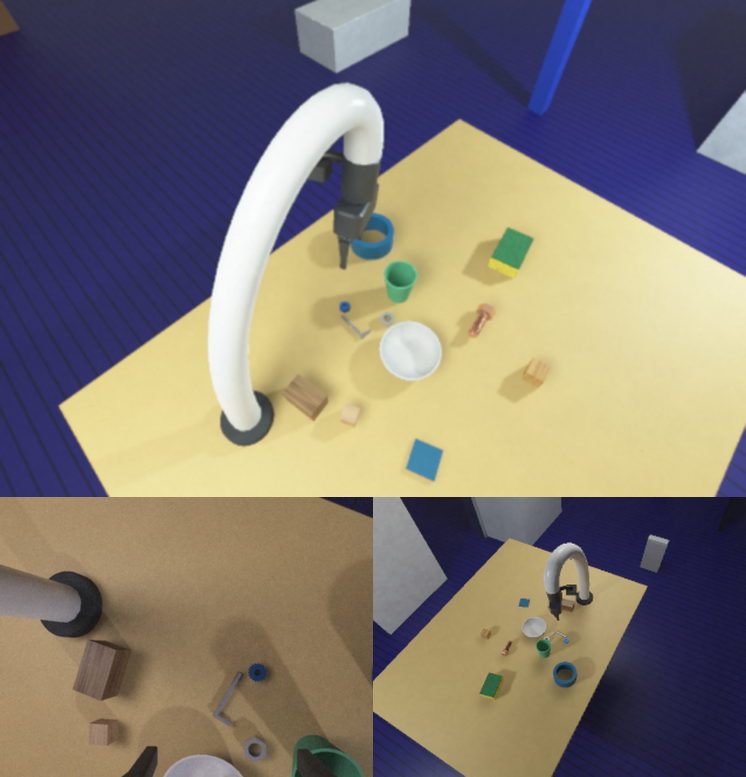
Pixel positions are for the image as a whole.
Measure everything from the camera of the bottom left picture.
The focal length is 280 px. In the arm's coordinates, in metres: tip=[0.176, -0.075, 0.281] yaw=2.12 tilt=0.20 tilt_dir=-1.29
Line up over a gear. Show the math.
Gear: at (257, 668)
Spot straight below the gripper: (249, 691)
Gap right in the image ~ 0.009 m
Gap up in the image ~ 0.031 m
Image right, in the arm's axes = (cos(yaw), sin(yaw)) = (cos(2.12), sin(2.12)) = (-0.522, 0.853)
Image up, in the arm's axes = (-sin(yaw), cos(yaw)) = (-0.853, -0.522)
Move = gap right * image right + gap up * image up = 0.009 * (-0.522, 0.853) + 0.031 * (-0.853, -0.522) = (-0.031, -0.009) m
Target = tip + move = (0.176, -0.075) + (-0.031, -0.009) = (0.145, -0.084) m
Length of the move = sqrt((-0.031)**2 + (-0.009)**2) = 0.032 m
Lined up to begin with (within 0.02 m)? 0.032 >= 0.02, so no
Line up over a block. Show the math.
Block: at (101, 670)
Spot straight below the gripper: (249, 691)
Gap right in the image ~ -0.179 m
Gap up in the image ~ 0.024 m
Image right, in the arm's axes = (cos(yaw), sin(yaw)) = (cos(2.12), sin(2.12)) = (-0.522, 0.853)
Image up, in the arm's axes = (-sin(yaw), cos(yaw)) = (-0.853, -0.522)
Move = gap right * image right + gap up * image up = -0.179 * (-0.522, 0.853) + 0.024 * (-0.853, -0.522) = (0.073, -0.165) m
Target = tip + move = (0.176, -0.075) + (0.073, -0.165) = (0.249, -0.240) m
Length of the move = sqrt(0.073**2 + (-0.165)**2) = 0.180 m
Lined up to begin with (within 0.02 m)? 0.180 >= 0.02, so no
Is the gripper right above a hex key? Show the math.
Hex key: at (226, 700)
Spot straight below the gripper: (249, 691)
Gap right in the image ~ -0.029 m
Gap up in the image ~ -0.011 m
Image right, in the arm's axes = (cos(yaw), sin(yaw)) = (cos(2.12), sin(2.12)) = (-0.522, 0.853)
Image up, in the arm's axes = (-sin(yaw), cos(yaw)) = (-0.853, -0.522)
Move = gap right * image right + gap up * image up = -0.029 * (-0.522, 0.853) + (-0.011) * (-0.853, -0.522) = (0.025, -0.019) m
Target = tip + move = (0.176, -0.075) + (0.025, -0.019) = (0.201, -0.094) m
Length of the move = sqrt(0.025**2 + (-0.019)**2) = 0.031 m
Lined up (within 0.02 m)? 0.031 >= 0.02, so no
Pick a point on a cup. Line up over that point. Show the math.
Cup: at (332, 764)
Spot straight below the gripper: (249, 691)
Gap right in the image ~ 0.097 m
Gap up in the image ~ -0.078 m
Image right, in the arm's axes = (cos(yaw), sin(yaw)) = (cos(2.12), sin(2.12)) = (-0.522, 0.853)
Image up, in the arm's axes = (-sin(yaw), cos(yaw)) = (-0.853, -0.522)
Move = gap right * image right + gap up * image up = 0.097 * (-0.522, 0.853) + (-0.078) * (-0.853, -0.522) = (0.016, 0.123) m
Target = tip + move = (0.176, -0.075) + (0.016, 0.123) = (0.192, 0.048) m
Length of the move = sqrt(0.016**2 + 0.123**2) = 0.124 m
Lined up to begin with (within 0.02 m)? 0.124 >= 0.02, so no
